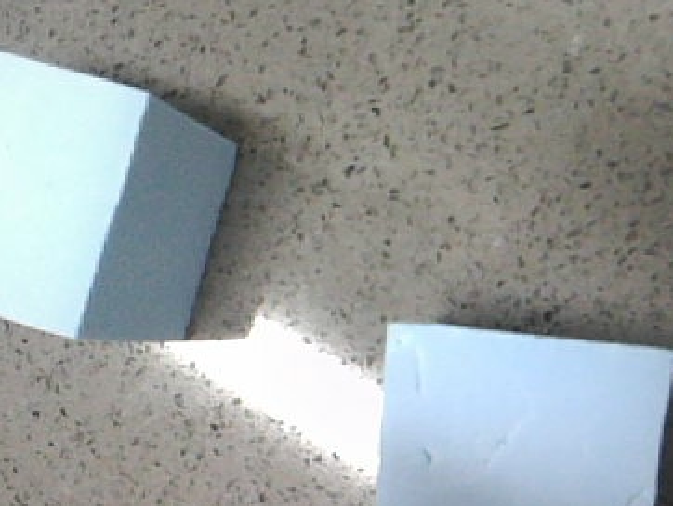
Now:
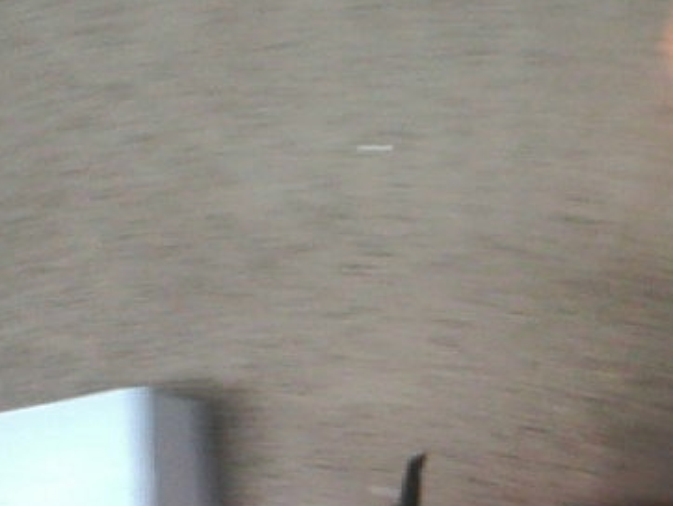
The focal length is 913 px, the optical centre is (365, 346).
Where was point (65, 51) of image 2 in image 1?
out of view
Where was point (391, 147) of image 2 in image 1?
out of view
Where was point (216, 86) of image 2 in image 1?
out of view
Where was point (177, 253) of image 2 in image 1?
out of view
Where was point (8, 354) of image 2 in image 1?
[394, 193]
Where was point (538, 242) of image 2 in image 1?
out of view
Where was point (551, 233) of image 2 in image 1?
out of view
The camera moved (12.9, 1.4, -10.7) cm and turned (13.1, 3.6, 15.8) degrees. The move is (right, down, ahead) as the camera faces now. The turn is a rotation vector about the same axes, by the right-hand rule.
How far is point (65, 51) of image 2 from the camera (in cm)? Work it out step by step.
In image 1: out of view, so can't triangulate
Depth by eye ≈ 38.4 cm
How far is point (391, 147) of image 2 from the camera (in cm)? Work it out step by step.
In image 1: out of view, so can't triangulate
Depth by eye ≈ 35.3 cm
